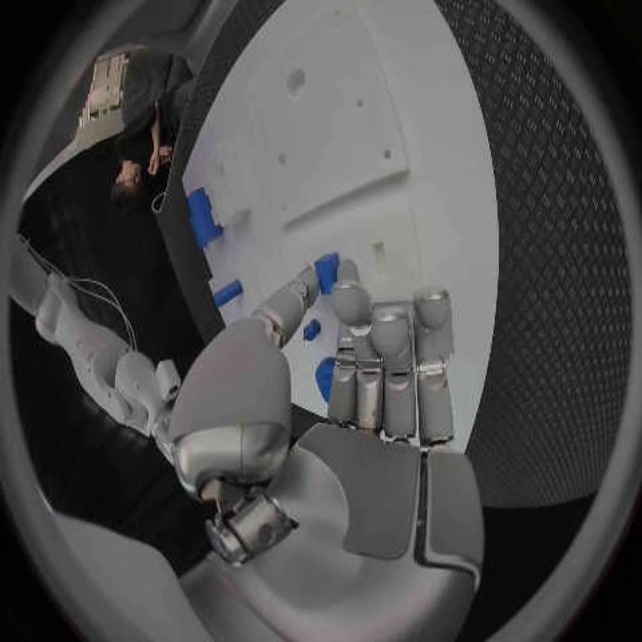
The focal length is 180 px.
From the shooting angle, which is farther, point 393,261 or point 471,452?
point 471,452

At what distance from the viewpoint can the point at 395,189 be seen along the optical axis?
9.9 cm

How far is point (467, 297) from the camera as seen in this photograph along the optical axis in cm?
10.0

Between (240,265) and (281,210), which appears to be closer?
(281,210)

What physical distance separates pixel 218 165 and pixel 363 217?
16.9 centimetres

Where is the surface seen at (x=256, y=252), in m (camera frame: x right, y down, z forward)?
(-0.077, -0.064, 0.196)

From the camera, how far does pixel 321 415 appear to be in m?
0.274

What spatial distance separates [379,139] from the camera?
3.32 inches

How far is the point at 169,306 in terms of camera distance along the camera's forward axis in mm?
477

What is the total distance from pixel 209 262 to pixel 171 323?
37.1 cm

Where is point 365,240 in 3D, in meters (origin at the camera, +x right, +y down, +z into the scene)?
(0.028, -0.044, 0.117)

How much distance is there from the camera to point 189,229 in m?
0.301

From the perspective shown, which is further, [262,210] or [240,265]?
[240,265]

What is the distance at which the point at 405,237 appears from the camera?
10.2 cm

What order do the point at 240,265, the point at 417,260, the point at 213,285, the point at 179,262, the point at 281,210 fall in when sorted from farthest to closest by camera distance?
the point at 179,262 > the point at 213,285 > the point at 240,265 > the point at 281,210 > the point at 417,260

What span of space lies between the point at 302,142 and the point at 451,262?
4.82 inches

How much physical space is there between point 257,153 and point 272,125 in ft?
0.090

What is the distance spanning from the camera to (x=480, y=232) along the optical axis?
0.080 metres

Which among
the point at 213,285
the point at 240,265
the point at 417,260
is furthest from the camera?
the point at 213,285

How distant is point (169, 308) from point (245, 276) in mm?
491

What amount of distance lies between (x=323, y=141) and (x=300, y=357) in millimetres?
195

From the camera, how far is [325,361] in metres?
0.201

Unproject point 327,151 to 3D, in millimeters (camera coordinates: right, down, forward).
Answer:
(2, -92, 103)
